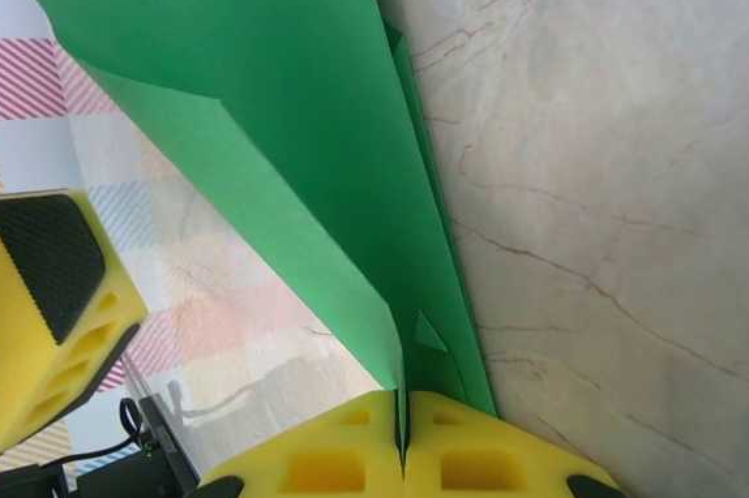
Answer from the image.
**Question:** Need the left-right offset of the green paper near (x=229, y=29) wrt the fingertips. Reply in plain English.
**Answer:** Estimate: 3.4 cm to the left.

**Question:** How far past the fingertips, in the pointing direction, is the green paper near (x=229, y=29)? Reply in plain English.
**Answer:** I'd say 3.7 cm.

